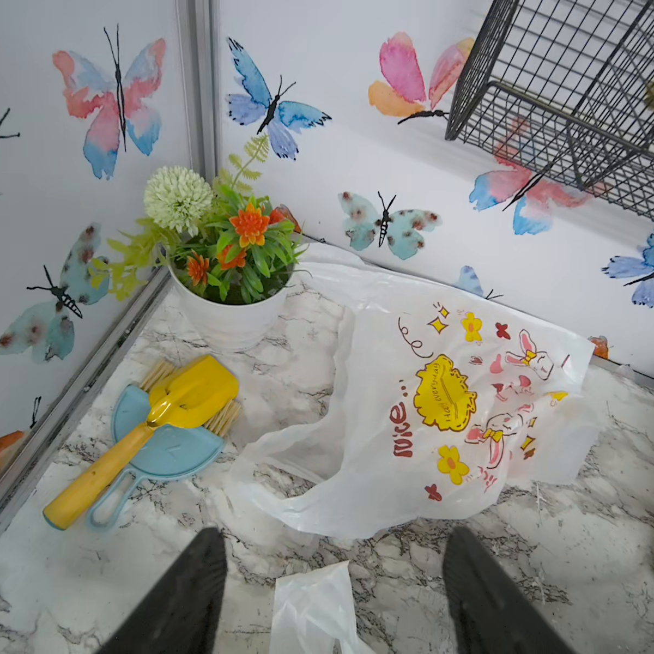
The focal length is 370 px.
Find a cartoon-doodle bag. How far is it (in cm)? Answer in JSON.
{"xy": [441, 407], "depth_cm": 39.4}
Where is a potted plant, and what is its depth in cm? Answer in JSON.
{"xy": [231, 317], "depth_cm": 36.7}
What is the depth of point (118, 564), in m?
0.325
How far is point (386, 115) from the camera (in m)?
0.437
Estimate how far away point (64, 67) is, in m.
0.317
